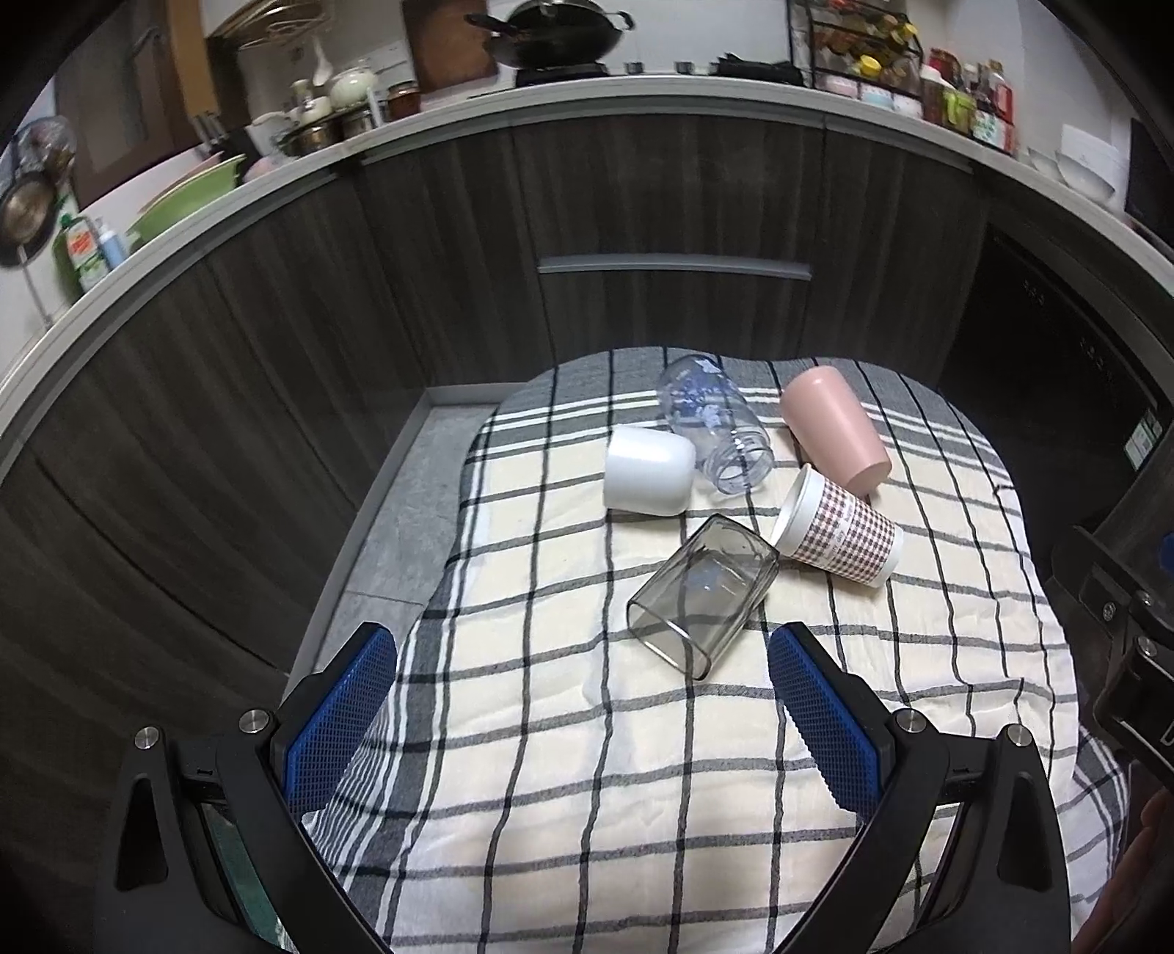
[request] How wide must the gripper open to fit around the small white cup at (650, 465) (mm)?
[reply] about 66 millimetres
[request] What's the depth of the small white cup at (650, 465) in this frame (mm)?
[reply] about 327 millimetres
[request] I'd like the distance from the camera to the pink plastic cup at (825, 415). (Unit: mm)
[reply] about 342 millimetres
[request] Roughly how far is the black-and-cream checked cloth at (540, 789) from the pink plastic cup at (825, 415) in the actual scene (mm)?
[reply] about 361 millimetres
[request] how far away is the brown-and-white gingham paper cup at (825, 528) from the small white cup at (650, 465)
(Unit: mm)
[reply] about 135 millimetres
